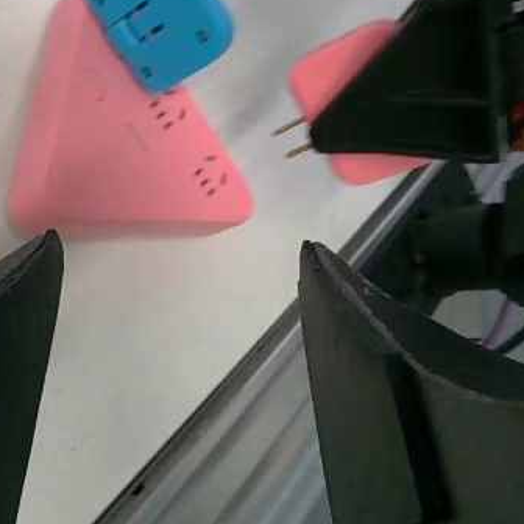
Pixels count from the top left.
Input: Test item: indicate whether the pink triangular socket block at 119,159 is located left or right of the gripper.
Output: left
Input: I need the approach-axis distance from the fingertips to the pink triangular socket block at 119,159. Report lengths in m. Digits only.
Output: 0.104
